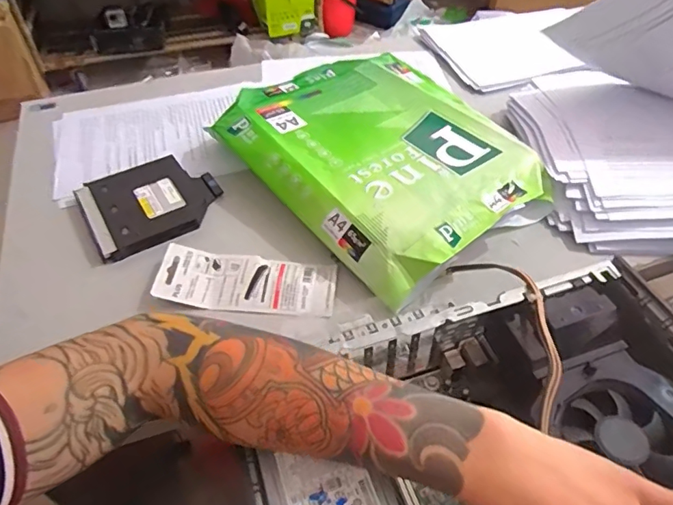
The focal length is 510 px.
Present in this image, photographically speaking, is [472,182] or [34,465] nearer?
[34,465]

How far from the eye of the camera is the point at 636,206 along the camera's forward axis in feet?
1.866

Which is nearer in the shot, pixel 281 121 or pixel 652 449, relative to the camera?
pixel 652 449

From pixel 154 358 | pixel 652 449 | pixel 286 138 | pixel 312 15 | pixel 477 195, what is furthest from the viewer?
pixel 312 15

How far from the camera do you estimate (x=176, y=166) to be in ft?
2.247

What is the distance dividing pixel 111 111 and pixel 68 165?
162mm

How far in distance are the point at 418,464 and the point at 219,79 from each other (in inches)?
31.47

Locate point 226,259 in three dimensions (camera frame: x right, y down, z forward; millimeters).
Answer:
(-121, 8, 567)

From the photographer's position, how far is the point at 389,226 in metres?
0.519

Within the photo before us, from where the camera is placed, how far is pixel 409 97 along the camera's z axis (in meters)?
0.682

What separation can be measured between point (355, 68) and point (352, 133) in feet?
0.514

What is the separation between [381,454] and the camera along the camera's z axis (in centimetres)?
29.2

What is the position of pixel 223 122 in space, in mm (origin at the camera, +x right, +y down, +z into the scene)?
(-146, -167, 662)

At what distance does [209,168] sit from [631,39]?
55.5 cm

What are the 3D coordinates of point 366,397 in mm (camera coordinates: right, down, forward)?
(17, 85, 302)

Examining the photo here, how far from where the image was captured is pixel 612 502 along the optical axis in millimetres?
282

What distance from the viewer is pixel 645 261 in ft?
1.836

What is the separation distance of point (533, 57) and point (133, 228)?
75.4 centimetres

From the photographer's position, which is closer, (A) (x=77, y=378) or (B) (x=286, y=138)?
(A) (x=77, y=378)

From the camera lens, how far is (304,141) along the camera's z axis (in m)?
0.627

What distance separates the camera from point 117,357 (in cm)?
31.5

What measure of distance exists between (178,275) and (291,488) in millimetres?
291

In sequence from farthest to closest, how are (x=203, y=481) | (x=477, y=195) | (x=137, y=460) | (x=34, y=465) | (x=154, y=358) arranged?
(x=203, y=481), (x=137, y=460), (x=477, y=195), (x=154, y=358), (x=34, y=465)
